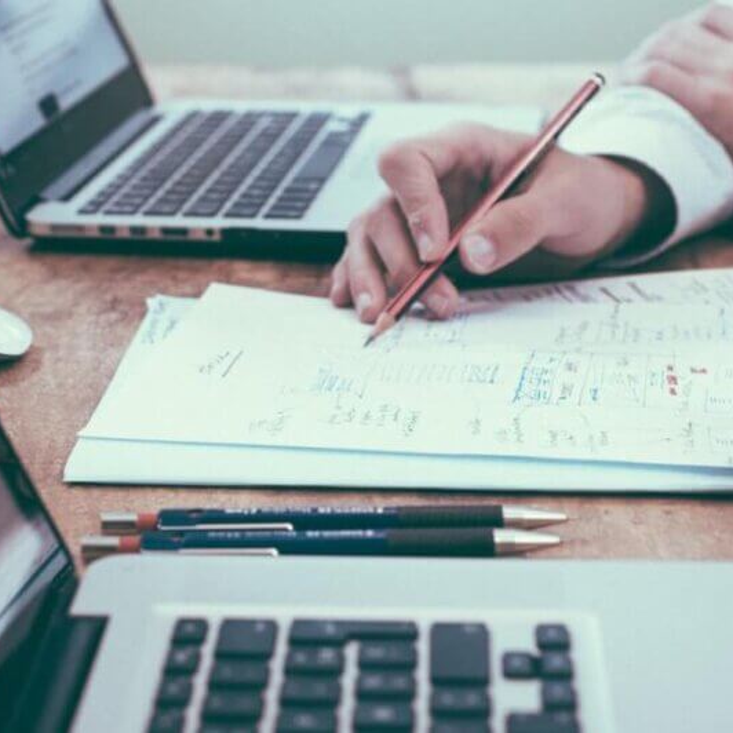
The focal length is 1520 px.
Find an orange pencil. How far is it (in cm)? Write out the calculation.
Location: (485, 204)
Edges: (367, 343), (601, 79)
Span in pixels = sqrt((601 - 367)^2 + (343 - 79)^2) = 353 px
Actual span: about 15.1 cm
Distance from the camera = focal length * actual span / span in pixels = 1520 * 15.1 / 353 = 65.0 cm
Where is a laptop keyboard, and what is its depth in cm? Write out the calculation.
Location: (230, 166)
Edges: (79, 208), (363, 126)
Span in pixels = sqrt((363 - 79)^2 + (208 - 126)^2) = 296 px
Actual span: about 15.6 cm
Distance from the camera = focal length * actual span / span in pixels = 1520 * 15.6 / 296 = 80.1 cm
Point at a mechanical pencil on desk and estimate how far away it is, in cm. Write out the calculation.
Location: (327, 542)
Edges: (81, 544), (558, 542)
Span in pixels = sqrt((558 - 81)^2 + (544 - 542)^2) = 477 px
Actual span: about 15.1 cm
Distance from the camera = focal length * actual span / span in pixels = 1520 * 15.1 / 477 = 48.1 cm
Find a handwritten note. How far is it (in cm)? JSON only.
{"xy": [493, 380], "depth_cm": 57.7}
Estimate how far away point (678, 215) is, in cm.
71.5
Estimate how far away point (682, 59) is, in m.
0.826
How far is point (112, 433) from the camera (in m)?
0.551
